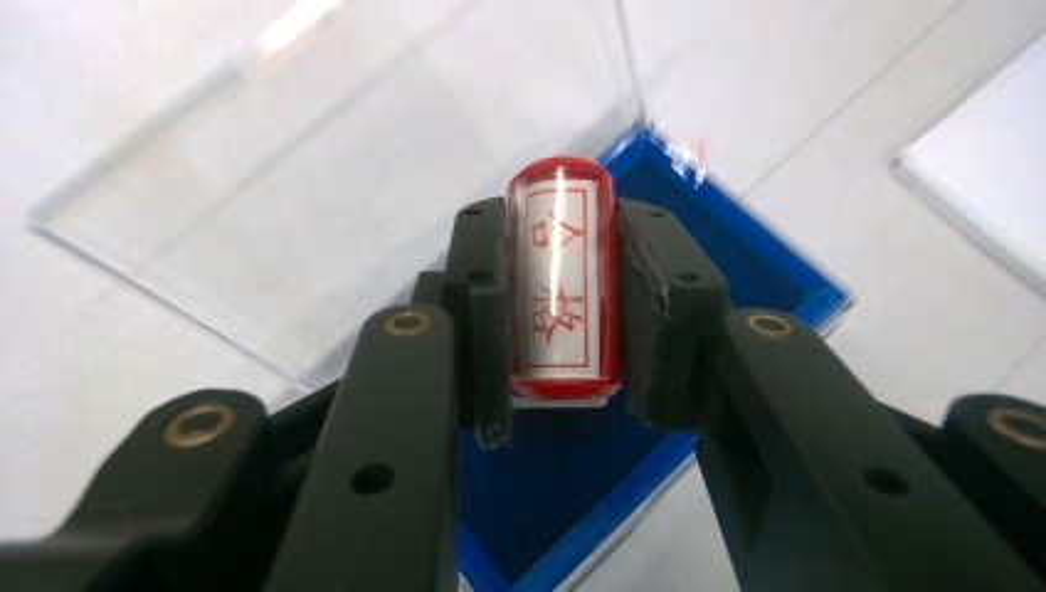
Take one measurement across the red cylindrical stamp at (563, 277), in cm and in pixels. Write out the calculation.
Real span ≈ 4.7 cm
Edges: (559, 158), (567, 397)
Apparent span = √((567 - 559)² + (397 - 158)²) = 239 px
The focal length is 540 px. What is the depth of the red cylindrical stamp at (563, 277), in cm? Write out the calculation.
Depth = focal length × real span / apparent span = 540 × 4.7 / 239 = 10.6 cm
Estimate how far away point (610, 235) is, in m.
0.108
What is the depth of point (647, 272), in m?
0.092
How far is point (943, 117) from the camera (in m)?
0.183
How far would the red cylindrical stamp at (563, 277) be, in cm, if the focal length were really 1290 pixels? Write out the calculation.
Depth = focal length × real span / apparent span = 1290 × 4.7 / 239 = 25.4 cm
